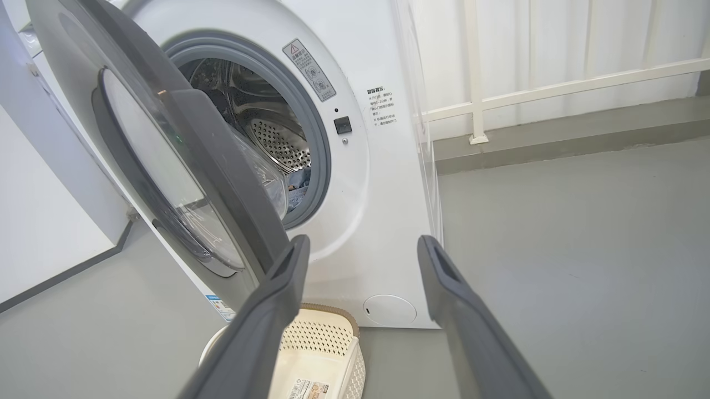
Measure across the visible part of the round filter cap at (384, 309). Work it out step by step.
Physical size ≈ 9.9 cm
Edges: (363, 309), (416, 311)
Size in the image = √((416 - 363)² + (311 - 309)²) = 53 px
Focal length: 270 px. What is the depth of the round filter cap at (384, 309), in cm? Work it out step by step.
Depth = focal length × physical size / size in the image = 270 × 9.9 / 53 = 50.4 cm
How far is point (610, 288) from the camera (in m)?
0.504
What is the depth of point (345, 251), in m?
0.455
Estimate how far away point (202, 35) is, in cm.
33.7
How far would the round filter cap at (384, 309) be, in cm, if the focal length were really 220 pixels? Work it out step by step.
Depth = focal length × physical size / size in the image = 220 × 9.9 / 53 = 41.1 cm
